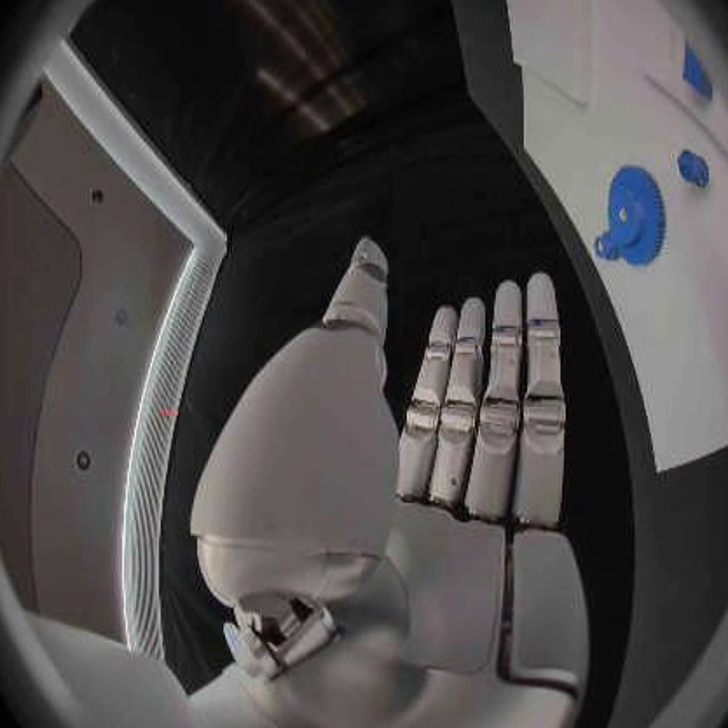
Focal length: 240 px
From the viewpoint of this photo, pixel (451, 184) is 32.9 in away.
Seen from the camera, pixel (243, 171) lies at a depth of 49.2 in.
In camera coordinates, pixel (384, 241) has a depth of 35.0 in.
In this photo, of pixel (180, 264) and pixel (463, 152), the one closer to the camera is pixel (463, 152).
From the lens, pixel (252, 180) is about 51.5 in away.
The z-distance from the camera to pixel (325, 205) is 45.5 in.
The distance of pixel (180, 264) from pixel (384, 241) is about 56.9 in.
